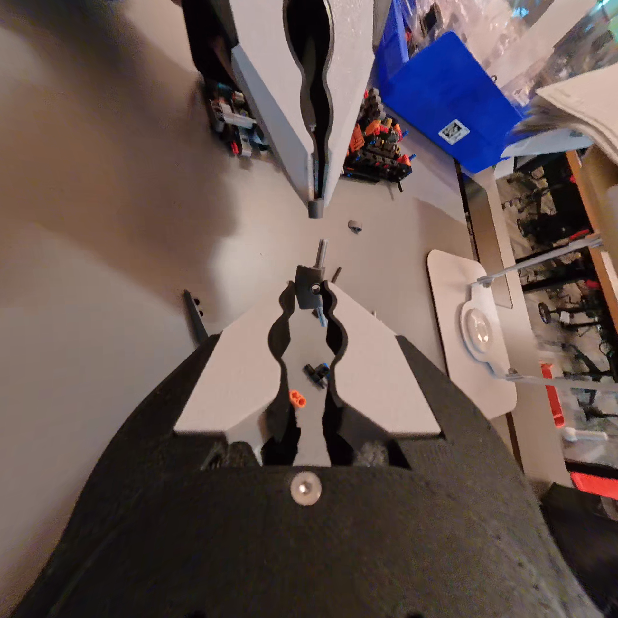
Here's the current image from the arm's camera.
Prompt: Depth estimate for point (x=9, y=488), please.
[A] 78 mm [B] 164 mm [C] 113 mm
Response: [C] 113 mm

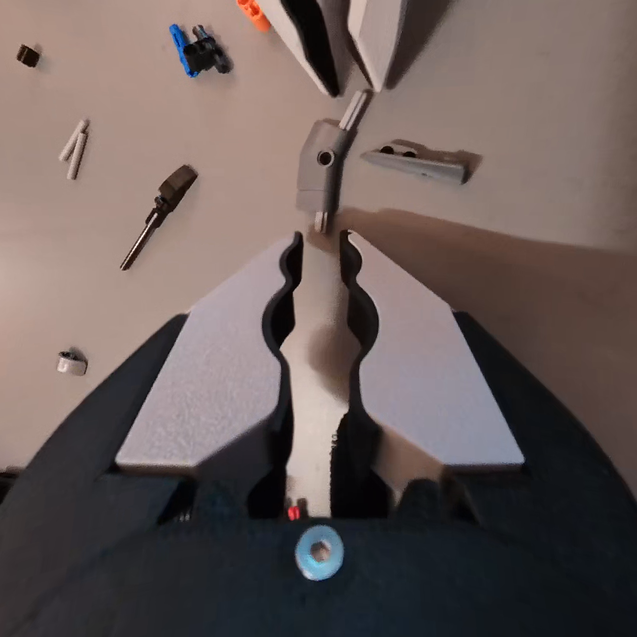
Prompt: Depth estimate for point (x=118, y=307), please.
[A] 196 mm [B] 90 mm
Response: [A] 196 mm

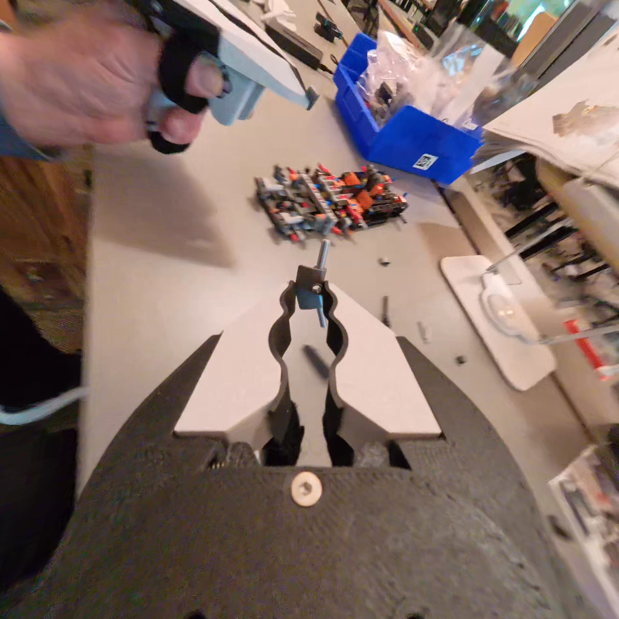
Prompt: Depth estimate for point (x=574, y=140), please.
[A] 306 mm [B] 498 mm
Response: [A] 306 mm

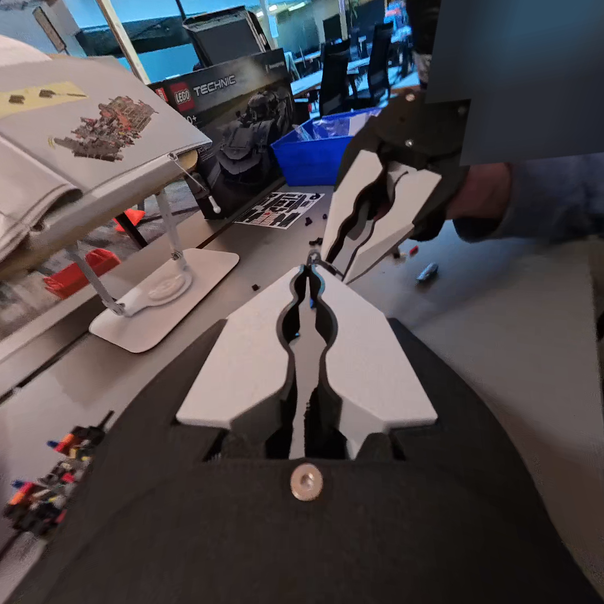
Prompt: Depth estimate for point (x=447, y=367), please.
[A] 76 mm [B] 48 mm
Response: [A] 76 mm

